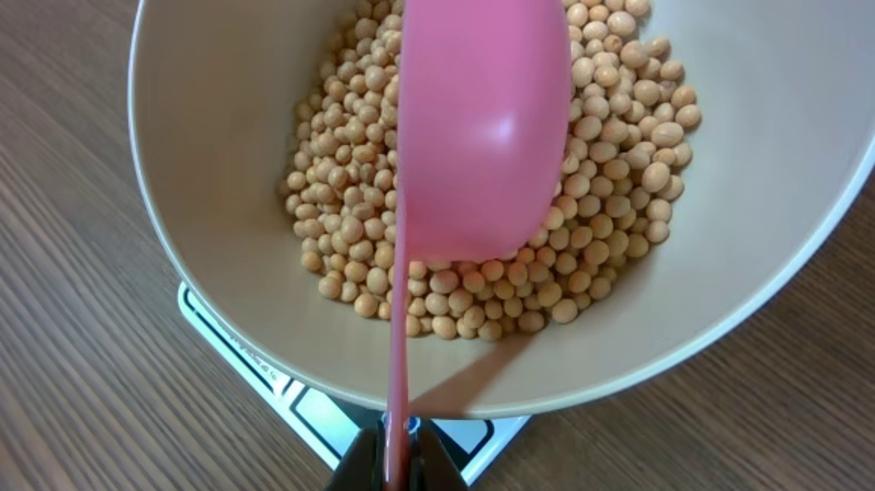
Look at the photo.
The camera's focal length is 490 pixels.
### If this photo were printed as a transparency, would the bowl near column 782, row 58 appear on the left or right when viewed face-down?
left

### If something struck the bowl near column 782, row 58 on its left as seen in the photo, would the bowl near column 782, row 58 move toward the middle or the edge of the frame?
the edge

